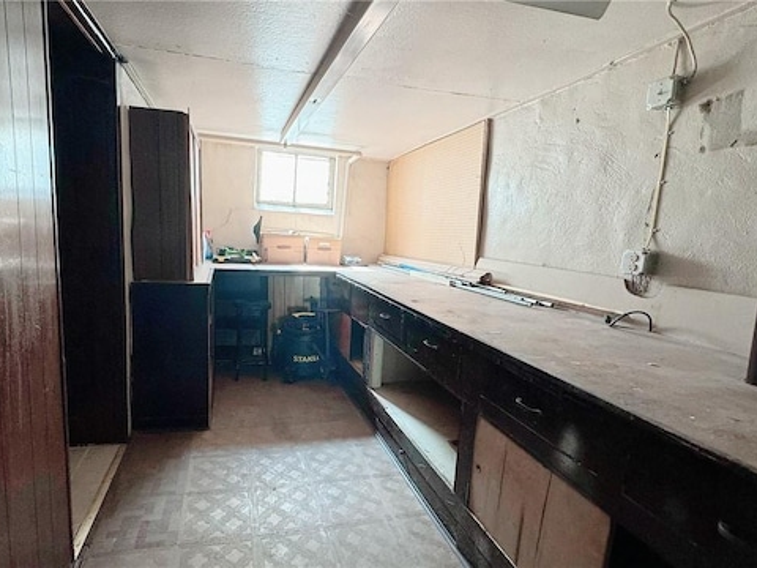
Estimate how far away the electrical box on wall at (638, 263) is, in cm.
160.2
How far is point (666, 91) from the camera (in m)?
1.481
